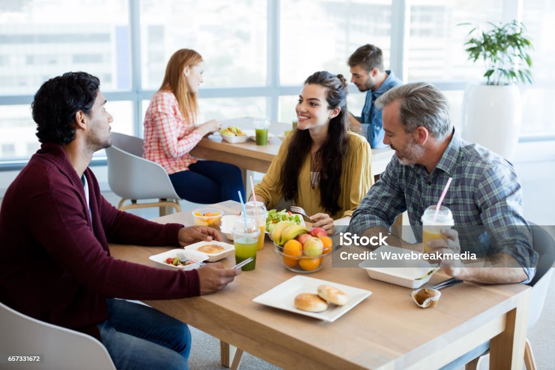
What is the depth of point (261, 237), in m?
1.95
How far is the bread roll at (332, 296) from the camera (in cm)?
151.5
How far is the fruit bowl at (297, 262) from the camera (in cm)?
174.2
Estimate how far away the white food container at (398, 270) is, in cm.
168.6
